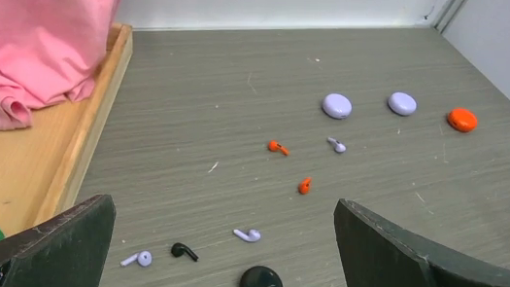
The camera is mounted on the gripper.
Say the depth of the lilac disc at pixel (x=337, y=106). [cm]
Roughly 63.1 cm from the viewpoint.
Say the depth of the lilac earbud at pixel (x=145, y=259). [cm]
Roughly 41.9 cm from the viewpoint.
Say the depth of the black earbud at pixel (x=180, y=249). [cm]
Roughly 43.1 cm from the viewpoint.
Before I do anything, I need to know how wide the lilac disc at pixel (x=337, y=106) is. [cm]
Somewhere near 4.7 cm.
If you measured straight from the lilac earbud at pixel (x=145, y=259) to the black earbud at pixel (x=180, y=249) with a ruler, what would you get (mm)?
Approximately 40 mm.
